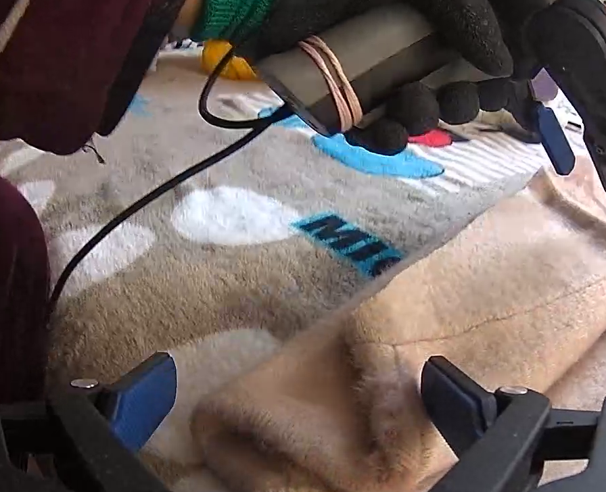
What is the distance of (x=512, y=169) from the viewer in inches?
17.74

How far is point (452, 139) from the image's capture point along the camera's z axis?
1.671 feet

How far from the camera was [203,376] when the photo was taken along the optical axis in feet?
0.610

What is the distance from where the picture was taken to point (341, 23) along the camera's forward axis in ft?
0.599

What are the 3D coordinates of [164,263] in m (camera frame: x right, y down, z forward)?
(-0.070, 0.009, 0.248)

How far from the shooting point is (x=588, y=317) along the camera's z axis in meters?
0.200

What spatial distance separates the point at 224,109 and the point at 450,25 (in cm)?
35.3

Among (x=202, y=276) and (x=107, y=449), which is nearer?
(x=107, y=449)

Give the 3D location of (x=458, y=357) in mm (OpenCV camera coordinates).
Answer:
(57, 41, 176)

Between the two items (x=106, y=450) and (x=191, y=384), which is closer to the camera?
(x=106, y=450)

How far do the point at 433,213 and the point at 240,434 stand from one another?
0.229 m

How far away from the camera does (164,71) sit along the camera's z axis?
2.162 feet

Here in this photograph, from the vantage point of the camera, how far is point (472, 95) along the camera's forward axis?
20.5cm

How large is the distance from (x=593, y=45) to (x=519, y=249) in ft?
0.351

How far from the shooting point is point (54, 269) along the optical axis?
233mm

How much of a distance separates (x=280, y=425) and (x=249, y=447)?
0.040 feet

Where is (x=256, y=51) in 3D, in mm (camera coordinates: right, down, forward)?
(-19, -79, 194)

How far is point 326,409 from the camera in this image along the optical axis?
0.148m

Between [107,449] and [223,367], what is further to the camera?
[223,367]

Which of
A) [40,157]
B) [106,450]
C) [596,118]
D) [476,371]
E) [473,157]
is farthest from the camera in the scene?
[473,157]

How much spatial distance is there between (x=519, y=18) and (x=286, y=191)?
0.191 meters

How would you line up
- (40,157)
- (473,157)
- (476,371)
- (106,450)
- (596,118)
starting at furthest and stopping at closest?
1. (473,157)
2. (40,157)
3. (596,118)
4. (476,371)
5. (106,450)

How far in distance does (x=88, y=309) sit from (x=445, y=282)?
0.156 m
